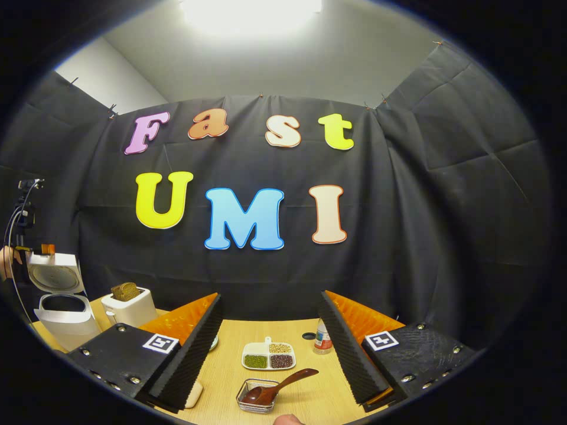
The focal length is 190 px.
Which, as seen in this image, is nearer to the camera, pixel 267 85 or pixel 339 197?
pixel 339 197

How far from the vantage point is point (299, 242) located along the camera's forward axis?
80.3cm

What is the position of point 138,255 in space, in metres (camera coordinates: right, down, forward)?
(-0.698, 0.235, 0.698)

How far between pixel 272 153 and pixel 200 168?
0.355 meters

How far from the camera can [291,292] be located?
29.68 inches

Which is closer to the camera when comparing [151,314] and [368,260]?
[151,314]

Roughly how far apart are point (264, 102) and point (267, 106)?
4.6 cm

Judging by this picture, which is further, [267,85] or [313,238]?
[267,85]

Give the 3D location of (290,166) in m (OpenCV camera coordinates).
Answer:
(0.034, -0.249, 0.874)

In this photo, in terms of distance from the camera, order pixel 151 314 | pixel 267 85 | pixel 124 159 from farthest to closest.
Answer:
pixel 267 85 → pixel 124 159 → pixel 151 314

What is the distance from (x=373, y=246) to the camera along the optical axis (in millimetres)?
782

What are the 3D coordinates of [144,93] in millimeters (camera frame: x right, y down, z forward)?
(-1761, -1810, 1471)

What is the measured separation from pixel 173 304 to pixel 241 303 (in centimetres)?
34.1

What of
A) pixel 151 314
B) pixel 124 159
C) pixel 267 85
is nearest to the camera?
pixel 151 314

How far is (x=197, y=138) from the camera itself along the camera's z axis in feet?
2.752

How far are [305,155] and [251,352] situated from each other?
951mm

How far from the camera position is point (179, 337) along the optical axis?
6.9cm

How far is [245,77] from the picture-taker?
1.777 metres

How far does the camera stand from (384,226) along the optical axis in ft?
2.599

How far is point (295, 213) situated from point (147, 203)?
2.322 feet

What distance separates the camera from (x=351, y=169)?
0.912 meters

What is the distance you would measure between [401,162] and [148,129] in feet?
4.656

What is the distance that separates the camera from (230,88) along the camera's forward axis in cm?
198.4
